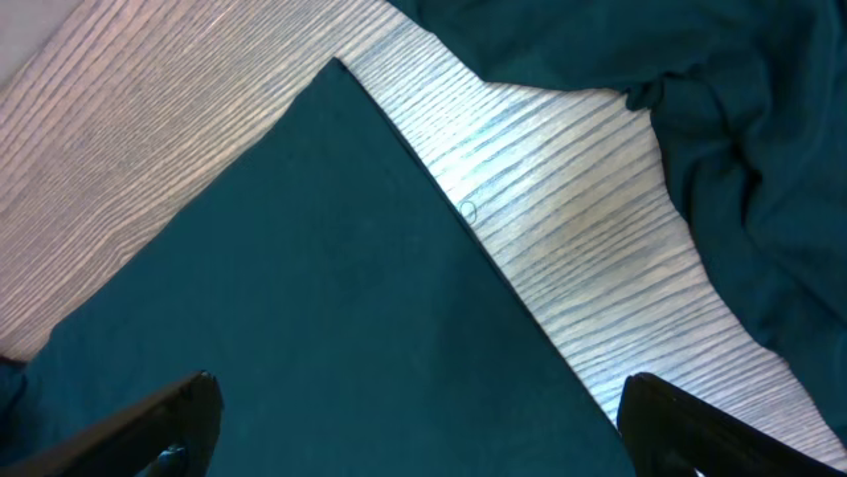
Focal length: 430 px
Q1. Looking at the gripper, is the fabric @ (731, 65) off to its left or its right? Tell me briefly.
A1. To center on the fabric @ (731, 65), the arm must translate right.

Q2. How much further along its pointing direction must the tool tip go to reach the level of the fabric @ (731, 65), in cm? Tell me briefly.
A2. The fabric @ (731, 65) lies ahead of the gripper tips, along the gripper axis, by 16.4 cm.

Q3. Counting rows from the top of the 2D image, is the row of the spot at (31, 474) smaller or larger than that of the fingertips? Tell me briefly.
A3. The row number is larger for the spot at (31, 474).

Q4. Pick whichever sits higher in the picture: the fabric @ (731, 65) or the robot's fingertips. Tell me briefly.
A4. The fabric @ (731, 65) is higher in the picture.

